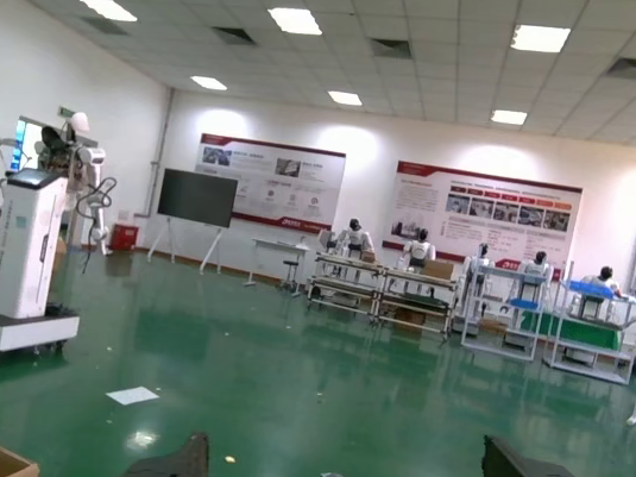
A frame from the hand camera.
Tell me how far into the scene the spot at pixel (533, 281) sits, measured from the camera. It's 232.0 inches away.
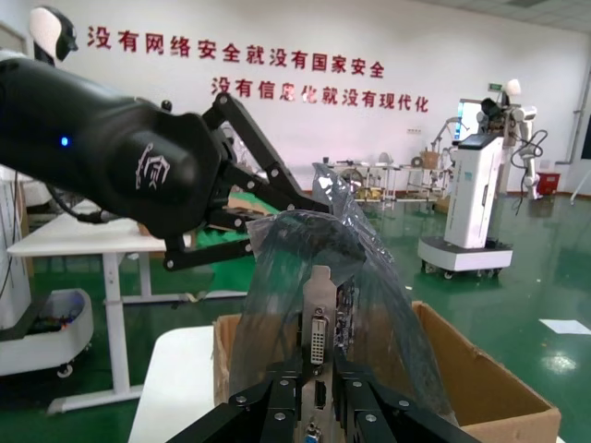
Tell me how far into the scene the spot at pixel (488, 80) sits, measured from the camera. It's 235.2 inches away.
